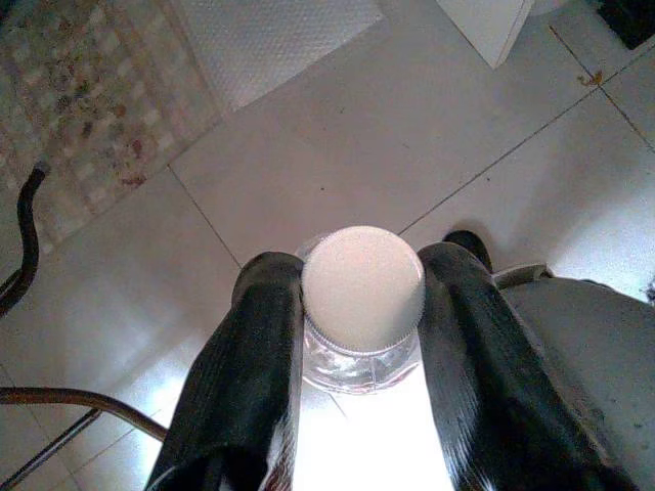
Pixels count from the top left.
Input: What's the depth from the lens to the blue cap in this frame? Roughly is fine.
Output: No blue cap visible
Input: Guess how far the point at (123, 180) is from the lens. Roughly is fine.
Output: 75 cm
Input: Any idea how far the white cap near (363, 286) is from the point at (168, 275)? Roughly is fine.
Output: 72 cm
